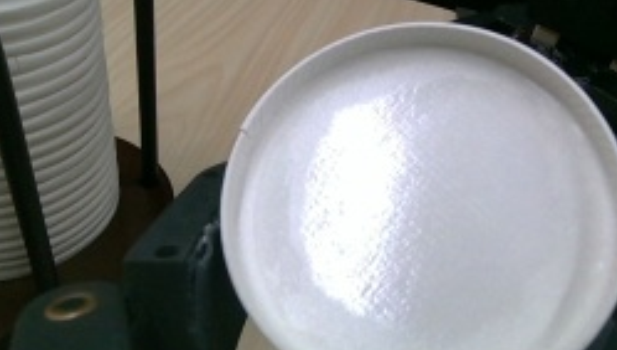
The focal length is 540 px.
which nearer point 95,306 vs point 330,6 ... point 95,306
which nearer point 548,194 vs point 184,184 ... point 548,194
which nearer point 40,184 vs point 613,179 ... point 613,179
